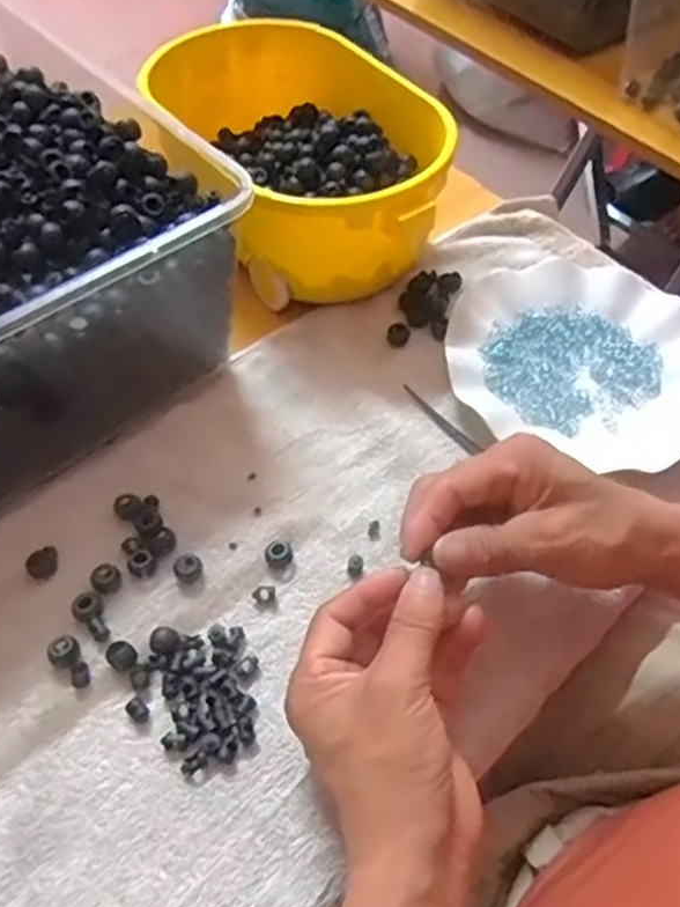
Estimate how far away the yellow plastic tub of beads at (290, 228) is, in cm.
57.2
